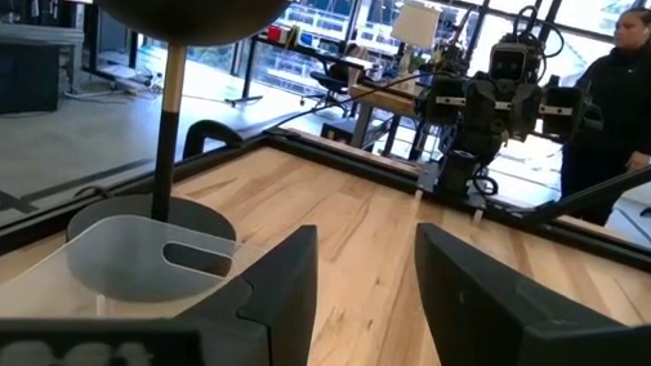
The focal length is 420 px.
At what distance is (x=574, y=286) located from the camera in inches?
21.95

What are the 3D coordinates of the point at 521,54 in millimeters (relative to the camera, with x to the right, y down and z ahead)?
(263, -172, 548)

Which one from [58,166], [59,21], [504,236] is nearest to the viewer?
[504,236]

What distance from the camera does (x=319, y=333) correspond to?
36.2cm

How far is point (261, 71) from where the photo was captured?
4.159 metres

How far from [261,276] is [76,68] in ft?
13.990

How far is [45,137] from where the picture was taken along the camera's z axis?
276.9 cm

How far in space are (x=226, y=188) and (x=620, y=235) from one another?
0.732 meters

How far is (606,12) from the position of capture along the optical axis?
340.6 cm

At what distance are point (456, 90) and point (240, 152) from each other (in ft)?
1.219

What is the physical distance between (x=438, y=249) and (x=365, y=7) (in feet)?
12.319

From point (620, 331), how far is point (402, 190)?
2.375 ft

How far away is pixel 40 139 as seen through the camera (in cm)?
271.1

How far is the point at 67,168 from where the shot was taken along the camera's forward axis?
244.1 cm

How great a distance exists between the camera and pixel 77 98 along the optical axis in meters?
3.661

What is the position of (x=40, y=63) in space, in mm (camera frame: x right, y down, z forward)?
(-2068, -867, 3014)

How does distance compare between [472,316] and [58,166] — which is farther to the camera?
[58,166]

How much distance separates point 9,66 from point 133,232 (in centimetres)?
336.4

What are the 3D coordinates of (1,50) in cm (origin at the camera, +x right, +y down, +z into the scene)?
(-217.9, -89.1, 279.6)

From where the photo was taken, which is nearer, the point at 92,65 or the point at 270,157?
the point at 270,157

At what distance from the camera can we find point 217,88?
13.552 ft

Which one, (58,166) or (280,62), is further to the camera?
(280,62)

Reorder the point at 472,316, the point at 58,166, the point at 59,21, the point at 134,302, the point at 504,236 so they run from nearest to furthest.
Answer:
the point at 472,316
the point at 134,302
the point at 504,236
the point at 58,166
the point at 59,21
